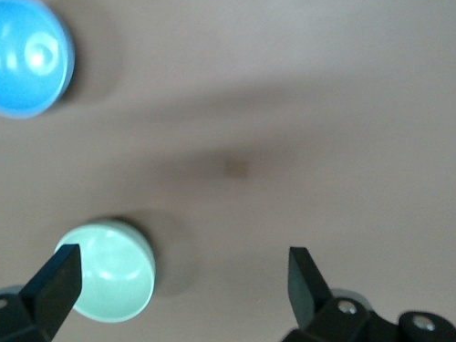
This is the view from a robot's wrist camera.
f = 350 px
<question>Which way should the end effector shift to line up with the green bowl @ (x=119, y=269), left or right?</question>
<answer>Left</answer>
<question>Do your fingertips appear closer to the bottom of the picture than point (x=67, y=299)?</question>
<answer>No</answer>
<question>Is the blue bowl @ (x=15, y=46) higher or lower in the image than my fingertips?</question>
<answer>Higher</answer>
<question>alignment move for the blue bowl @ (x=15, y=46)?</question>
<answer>22.4 centimetres to the left, 12.4 centimetres up</answer>
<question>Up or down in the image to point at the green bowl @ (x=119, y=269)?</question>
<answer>Down</answer>
